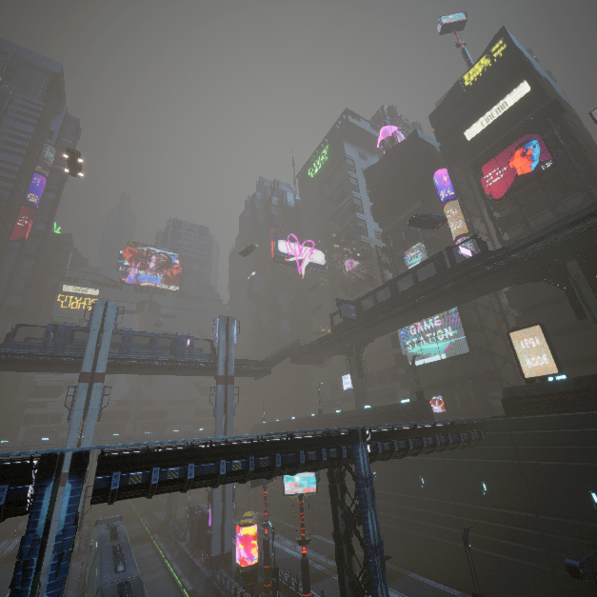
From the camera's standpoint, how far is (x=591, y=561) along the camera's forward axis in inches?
638

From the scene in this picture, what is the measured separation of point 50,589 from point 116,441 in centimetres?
6480

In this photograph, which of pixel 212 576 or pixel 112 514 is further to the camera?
pixel 112 514

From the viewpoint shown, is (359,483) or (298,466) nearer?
(298,466)

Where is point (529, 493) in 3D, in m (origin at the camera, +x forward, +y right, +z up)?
(20.67, 15.74, -13.28)

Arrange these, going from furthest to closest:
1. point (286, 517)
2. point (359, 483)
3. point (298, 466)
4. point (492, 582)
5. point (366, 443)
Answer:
1. point (286, 517)
2. point (492, 582)
3. point (366, 443)
4. point (359, 483)
5. point (298, 466)

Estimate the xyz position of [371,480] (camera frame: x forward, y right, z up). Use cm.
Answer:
(1658, 401, -993)

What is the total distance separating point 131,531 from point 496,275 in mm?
64866

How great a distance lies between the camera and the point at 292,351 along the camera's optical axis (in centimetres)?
4668

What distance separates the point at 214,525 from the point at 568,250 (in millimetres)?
40944

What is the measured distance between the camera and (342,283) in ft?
221

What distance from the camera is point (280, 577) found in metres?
27.8

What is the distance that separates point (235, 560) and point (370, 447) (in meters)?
26.8

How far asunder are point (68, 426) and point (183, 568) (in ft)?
218

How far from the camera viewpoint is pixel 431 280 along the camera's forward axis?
99.6ft

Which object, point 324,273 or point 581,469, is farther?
point 324,273

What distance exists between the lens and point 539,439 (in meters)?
20.5

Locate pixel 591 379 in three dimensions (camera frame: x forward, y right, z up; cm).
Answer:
(1939, 1867, -516)

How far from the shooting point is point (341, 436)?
16.5m

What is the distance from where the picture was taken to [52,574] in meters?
9.53

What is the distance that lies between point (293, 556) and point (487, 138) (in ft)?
179

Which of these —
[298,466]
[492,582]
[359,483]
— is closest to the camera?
[298,466]

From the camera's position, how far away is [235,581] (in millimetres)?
25033
